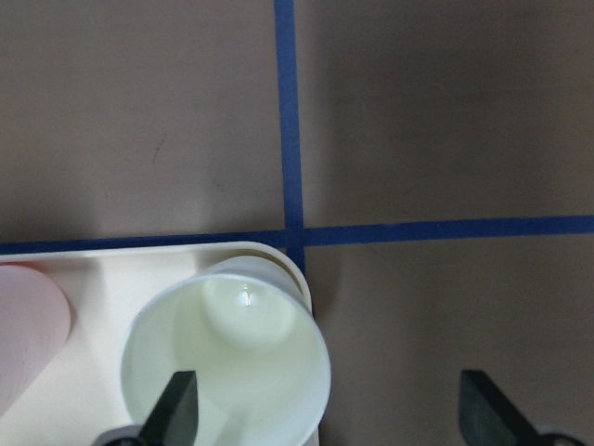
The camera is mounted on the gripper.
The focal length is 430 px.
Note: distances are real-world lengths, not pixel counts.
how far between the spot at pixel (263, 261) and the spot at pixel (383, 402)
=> 10.7 cm
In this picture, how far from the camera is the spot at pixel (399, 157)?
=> 22.5 cm
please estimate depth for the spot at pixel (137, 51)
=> 21.7 cm
